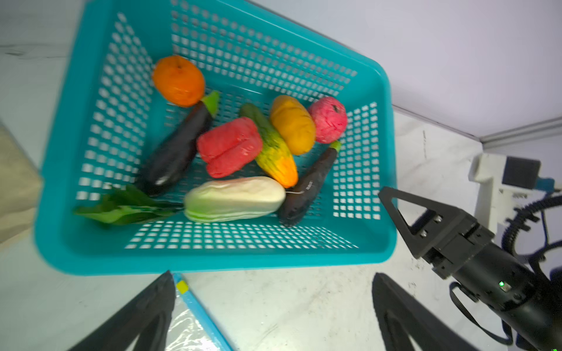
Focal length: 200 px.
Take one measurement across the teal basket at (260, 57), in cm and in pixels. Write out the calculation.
Actual size ~ 36.0 cm
Opposite edges: (50, 137), (393, 134)
Apparent size = sqrt((393 - 50)**2 + (137 - 134)**2) = 343 px
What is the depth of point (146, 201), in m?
0.21
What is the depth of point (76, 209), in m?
0.15
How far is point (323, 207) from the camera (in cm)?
34.1
